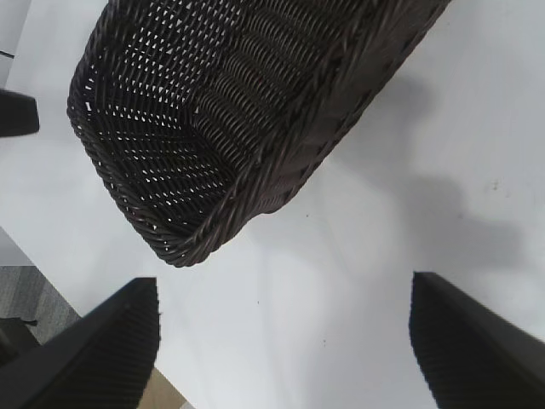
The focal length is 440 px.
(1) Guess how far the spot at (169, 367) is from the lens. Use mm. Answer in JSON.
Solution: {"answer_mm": 347}
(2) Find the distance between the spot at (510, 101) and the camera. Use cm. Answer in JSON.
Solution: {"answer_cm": 25.6}
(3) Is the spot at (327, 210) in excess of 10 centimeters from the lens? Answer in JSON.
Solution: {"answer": true}
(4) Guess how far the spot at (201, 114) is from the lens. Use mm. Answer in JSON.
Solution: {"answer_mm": 361}
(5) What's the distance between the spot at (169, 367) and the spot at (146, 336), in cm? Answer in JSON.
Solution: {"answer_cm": 26.0}
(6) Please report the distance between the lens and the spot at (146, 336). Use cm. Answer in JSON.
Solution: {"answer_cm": 11.2}
